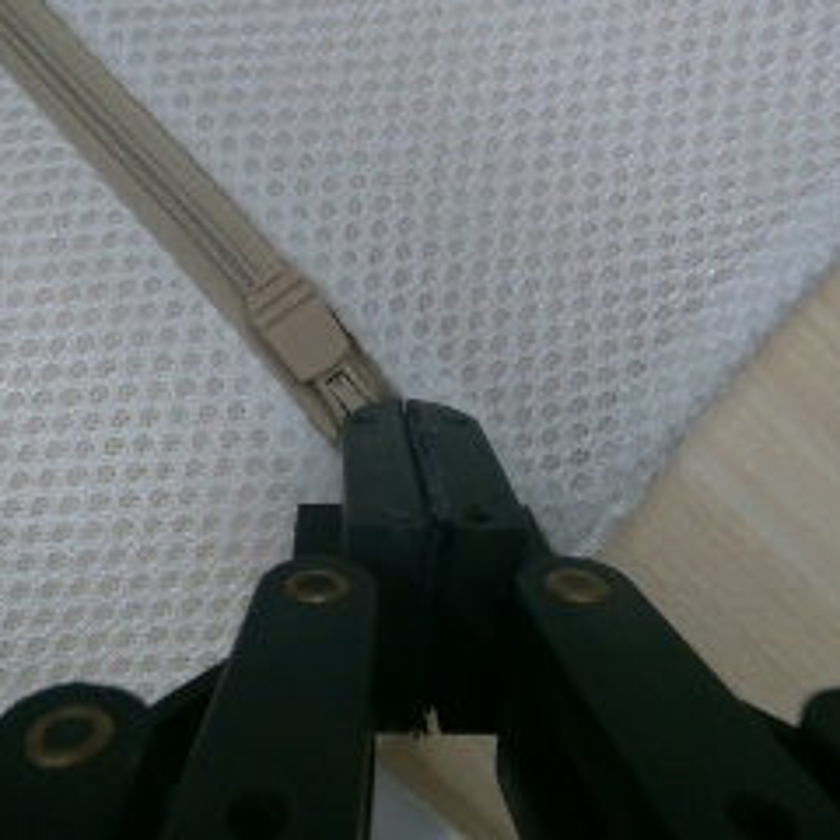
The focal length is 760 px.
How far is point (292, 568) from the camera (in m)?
0.07
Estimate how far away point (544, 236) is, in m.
0.12
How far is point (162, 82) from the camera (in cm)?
13.0
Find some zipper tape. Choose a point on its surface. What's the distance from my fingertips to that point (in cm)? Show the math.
Where the fingertips would meet: pixel (397, 478), depth ≈ 11.2 cm
Zipper tape: pixel (271, 302), depth ≈ 11.7 cm
Forward = object depth - fingertip depth = 11.7 - 11.2 = 0.5 cm
Right of the fingertips ≈ -1.9 cm
Down from the fingertips ≈ -2.7 cm
Straight-line distance = √(forward² + right² + down²) = √(0.5² + (-1.9)² + (-2.7)²) = 3.3 cm
